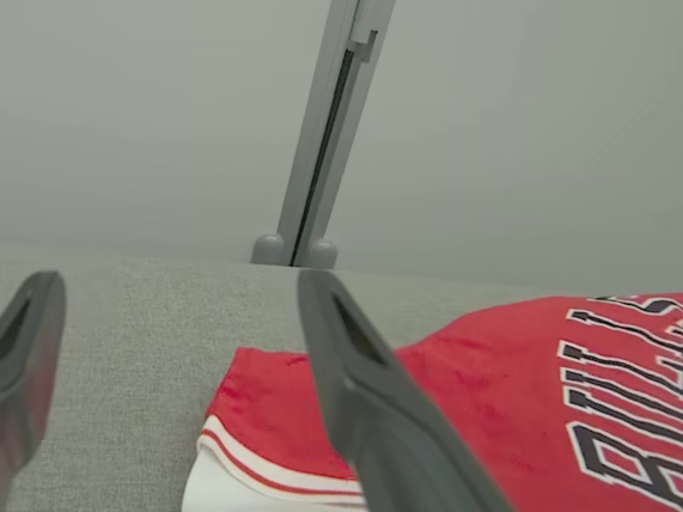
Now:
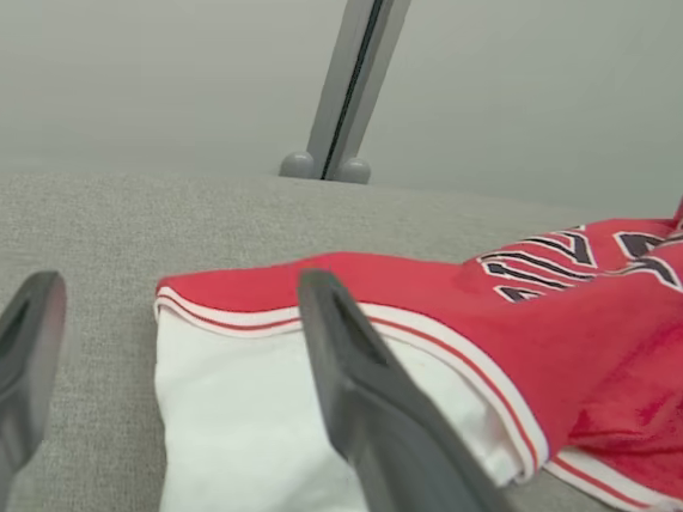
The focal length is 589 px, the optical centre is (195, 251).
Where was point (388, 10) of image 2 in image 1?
[346, 106]
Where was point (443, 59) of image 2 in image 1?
[398, 148]
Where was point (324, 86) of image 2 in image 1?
[291, 174]
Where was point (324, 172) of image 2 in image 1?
[294, 253]
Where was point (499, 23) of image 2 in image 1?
[447, 116]
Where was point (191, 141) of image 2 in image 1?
[168, 225]
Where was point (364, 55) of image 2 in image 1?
[326, 146]
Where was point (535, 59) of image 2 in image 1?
[482, 147]
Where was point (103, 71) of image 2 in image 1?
[84, 161]
